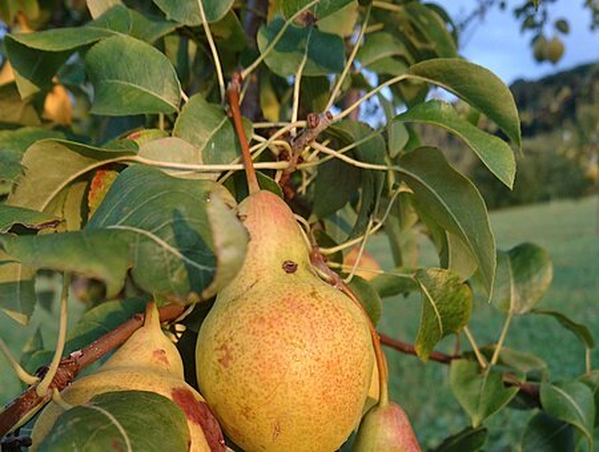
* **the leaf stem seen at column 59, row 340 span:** 3.9 centimeters
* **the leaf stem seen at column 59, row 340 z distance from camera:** 37.0 centimeters
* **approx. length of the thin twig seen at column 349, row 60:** 4.5 centimeters
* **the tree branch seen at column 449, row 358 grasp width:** 0.7 centimeters
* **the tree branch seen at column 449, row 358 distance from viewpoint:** 57.9 centimeters
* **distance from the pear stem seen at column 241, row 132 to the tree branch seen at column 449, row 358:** 21.2 centimeters
